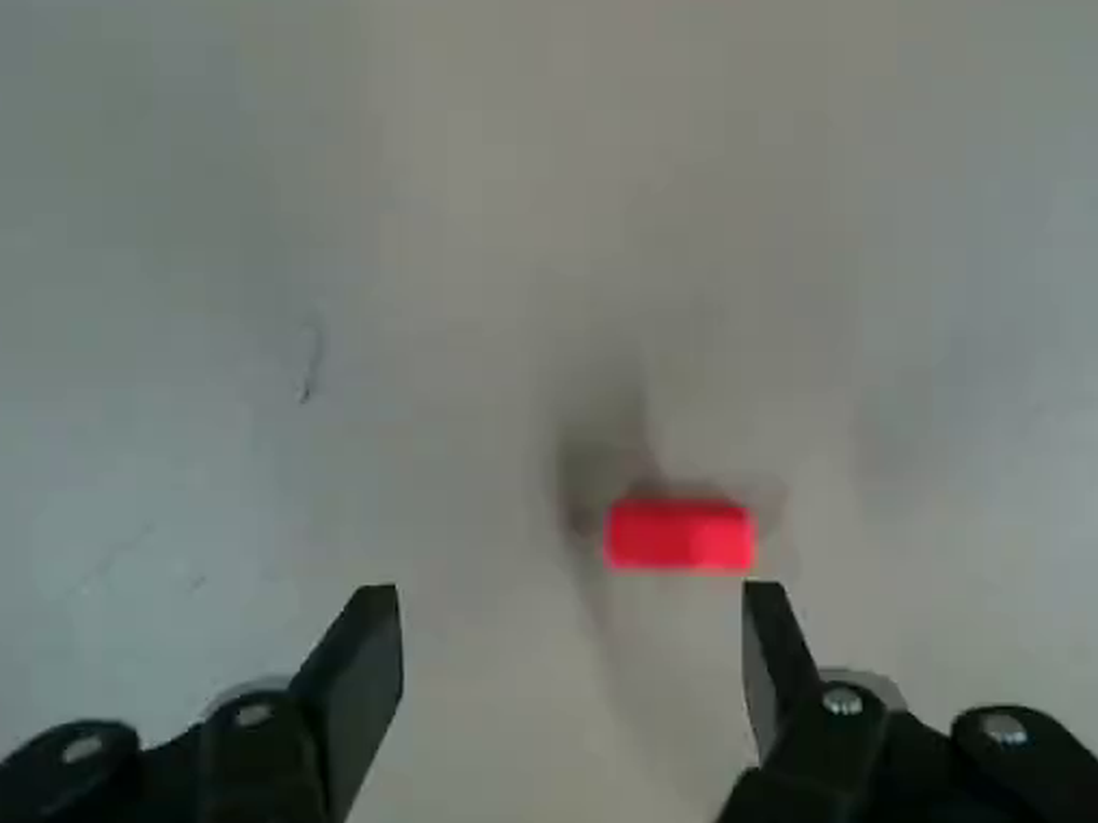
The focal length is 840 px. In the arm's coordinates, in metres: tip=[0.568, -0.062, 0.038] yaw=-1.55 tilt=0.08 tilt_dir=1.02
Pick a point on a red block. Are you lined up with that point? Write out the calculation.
Red block: pixel (651, 532)
Spot straight below the gripper: (597, 549)
Gap right in the picture: about 0.013 m
Gap up in the picture: about 0.008 m
Picture right, in the arm's axes = (cos(yaw), sin(yaw)) = (cos(-1.55), sin(-1.55)) = (0.021, -1.000)
Picture up, in the arm's axes = (-sin(yaw), cos(yaw)) = (1.000, 0.021)
Move = gap right * picture right + gap up * picture up = 0.013 * (0.021, -1.000) + 0.008 * (1.000, 0.021) = (0.008, -0.013) m
Target = tip + move = (0.568, -0.062) + (0.008, -0.013) = (0.576, -0.075) m
Length of the move = sqrt(0.008^2 + (-0.013)^2) = 0.015 m
Lined up (within 0.02 m)? 0.015 < 0.02, so yes
